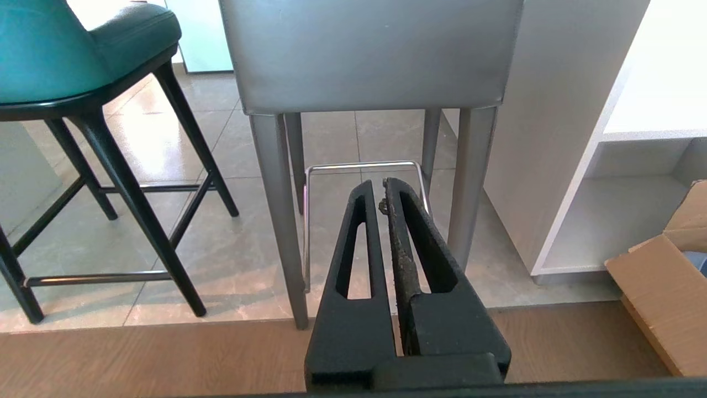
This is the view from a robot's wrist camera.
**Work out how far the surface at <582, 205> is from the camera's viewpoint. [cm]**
96.0

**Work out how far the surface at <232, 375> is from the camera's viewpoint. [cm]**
76.4

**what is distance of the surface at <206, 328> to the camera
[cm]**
85.4

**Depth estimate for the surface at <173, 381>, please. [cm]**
75.7

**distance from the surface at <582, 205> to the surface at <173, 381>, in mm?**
1094

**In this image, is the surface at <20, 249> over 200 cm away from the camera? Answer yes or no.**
no

